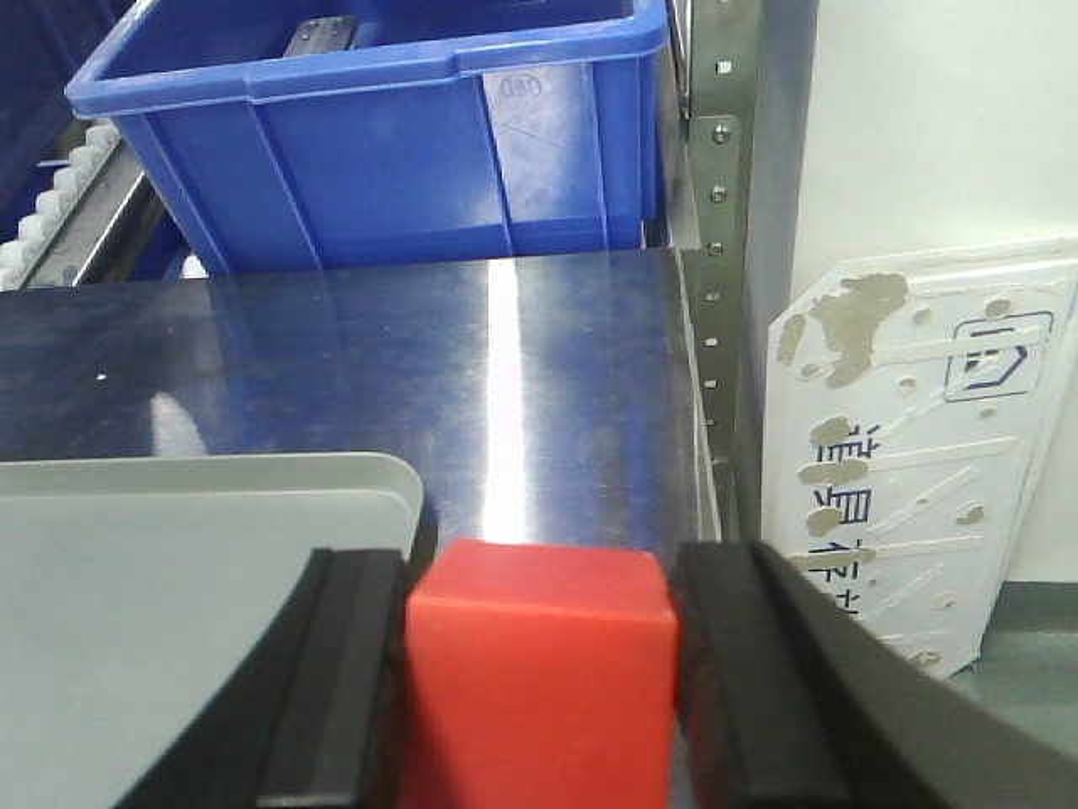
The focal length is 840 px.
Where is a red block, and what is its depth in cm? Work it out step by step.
Position in the image: (541, 648)
Edge pixels: (409, 673), (672, 683)
Size in the image = √((672 − 409)² + (683 − 673)²) = 263 px
Physical size ≈ 3.2 cm
Depth = focal length × physical size ÷ size in the image = 840 × 3.2 ÷ 263 = 10.2 cm
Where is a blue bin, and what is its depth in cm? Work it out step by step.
Position in the image: (477, 127)
Edge pixels: (125, 136), (654, 136)
Size in the image = 654 − 125 = 529 px
Physical size ≈ 31.6 cm
Depth = focal length × physical size ÷ size in the image = 840 × 31.6 ÷ 529 = 50.2 cm
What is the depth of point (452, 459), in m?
0.41
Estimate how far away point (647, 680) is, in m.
0.10
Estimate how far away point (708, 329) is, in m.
0.75
